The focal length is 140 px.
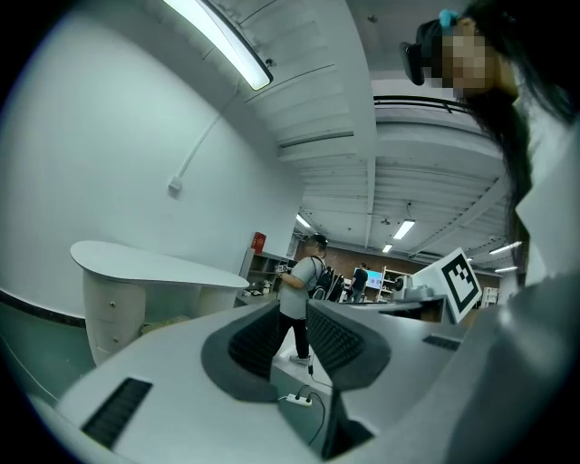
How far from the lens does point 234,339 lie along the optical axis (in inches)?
2.29

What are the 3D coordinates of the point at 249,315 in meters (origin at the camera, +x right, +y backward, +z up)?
(-0.027, -0.081, -0.055)

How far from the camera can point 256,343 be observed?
0.249 ft

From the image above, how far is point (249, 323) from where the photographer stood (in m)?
0.072

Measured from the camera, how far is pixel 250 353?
2.68 inches

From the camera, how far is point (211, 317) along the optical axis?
7.3 centimetres

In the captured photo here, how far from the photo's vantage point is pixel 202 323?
0.064 metres

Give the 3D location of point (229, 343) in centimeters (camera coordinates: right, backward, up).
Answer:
(-3.0, -5.4, -5.5)

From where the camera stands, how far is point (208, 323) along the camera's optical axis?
0.214 feet

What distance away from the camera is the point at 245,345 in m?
0.065
